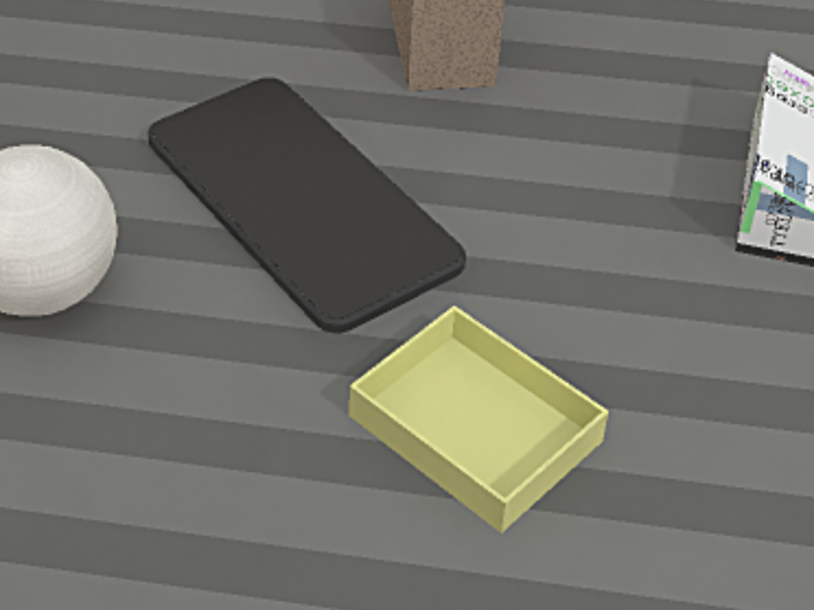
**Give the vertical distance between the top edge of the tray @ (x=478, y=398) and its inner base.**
1.6 centimetres

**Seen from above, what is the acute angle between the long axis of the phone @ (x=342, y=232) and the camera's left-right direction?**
53 degrees

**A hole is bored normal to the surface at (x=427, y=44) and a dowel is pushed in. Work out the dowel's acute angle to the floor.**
0 degrees

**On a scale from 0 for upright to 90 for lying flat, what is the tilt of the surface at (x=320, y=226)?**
90 degrees

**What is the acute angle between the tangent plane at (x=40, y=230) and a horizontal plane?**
49 degrees

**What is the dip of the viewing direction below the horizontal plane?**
46 degrees

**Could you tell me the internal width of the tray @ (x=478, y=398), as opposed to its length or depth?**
5.5 centimetres

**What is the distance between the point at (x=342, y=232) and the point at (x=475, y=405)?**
10.0 centimetres

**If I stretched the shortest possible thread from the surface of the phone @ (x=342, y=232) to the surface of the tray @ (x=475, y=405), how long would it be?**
2.3 centimetres

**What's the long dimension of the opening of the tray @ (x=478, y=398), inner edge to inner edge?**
7.1 centimetres

